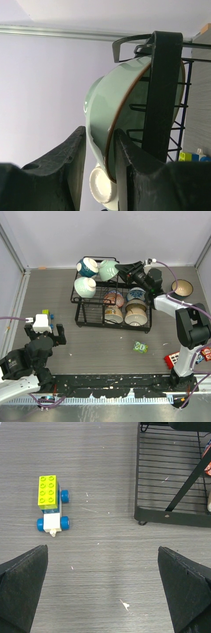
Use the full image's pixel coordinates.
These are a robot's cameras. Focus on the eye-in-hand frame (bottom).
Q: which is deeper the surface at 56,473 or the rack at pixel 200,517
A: the surface at 56,473
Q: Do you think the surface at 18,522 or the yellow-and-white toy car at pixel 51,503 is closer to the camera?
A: the yellow-and-white toy car at pixel 51,503
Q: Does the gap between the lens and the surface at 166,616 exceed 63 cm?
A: no
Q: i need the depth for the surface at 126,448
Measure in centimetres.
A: approx. 48.2 cm
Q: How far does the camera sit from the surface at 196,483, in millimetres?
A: approx. 439 mm
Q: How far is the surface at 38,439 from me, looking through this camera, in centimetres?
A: approx. 49.2 cm
